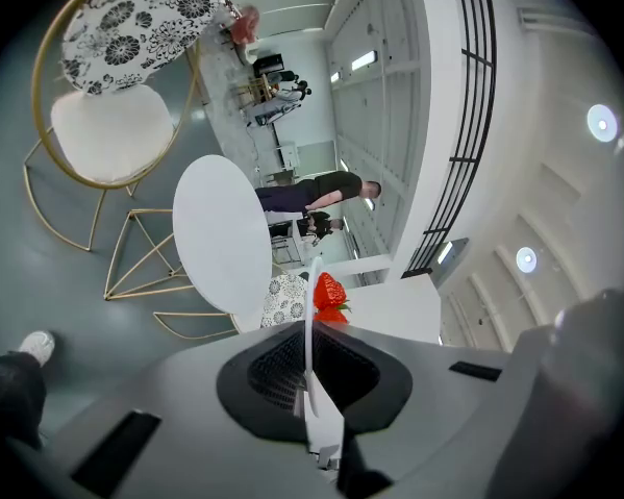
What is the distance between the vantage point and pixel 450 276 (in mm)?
4260

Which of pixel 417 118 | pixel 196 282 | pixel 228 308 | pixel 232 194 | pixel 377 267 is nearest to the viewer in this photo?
pixel 196 282

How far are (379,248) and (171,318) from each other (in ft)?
13.568

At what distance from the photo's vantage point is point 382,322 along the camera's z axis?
125.22 inches

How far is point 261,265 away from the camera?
0.582 metres

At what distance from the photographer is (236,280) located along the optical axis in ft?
1.334

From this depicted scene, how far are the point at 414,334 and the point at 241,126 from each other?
557.8 centimetres

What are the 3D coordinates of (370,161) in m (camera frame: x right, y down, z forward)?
(1.394, -2.067, 3.329)

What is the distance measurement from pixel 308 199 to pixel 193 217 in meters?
1.256

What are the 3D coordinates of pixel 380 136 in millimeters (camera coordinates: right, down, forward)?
(1447, -2330, 2712)

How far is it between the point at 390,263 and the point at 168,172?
3.603 m

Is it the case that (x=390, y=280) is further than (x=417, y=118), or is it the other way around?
(x=390, y=280)

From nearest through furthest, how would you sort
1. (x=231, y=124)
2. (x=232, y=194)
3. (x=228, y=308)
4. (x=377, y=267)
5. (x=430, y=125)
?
(x=228, y=308) → (x=232, y=194) → (x=430, y=125) → (x=231, y=124) → (x=377, y=267)

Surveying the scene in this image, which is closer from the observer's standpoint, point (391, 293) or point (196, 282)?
point (196, 282)

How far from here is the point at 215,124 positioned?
5.217 feet

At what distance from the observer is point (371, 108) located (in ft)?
8.472

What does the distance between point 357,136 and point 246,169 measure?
3220 mm

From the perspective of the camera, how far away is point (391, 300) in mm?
3427

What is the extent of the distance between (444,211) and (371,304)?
246.0cm

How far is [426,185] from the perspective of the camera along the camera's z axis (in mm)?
1793

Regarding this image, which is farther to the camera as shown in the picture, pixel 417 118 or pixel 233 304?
pixel 417 118

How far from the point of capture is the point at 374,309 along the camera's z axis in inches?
132.58

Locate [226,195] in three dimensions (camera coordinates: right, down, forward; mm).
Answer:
(-250, -159, 412)
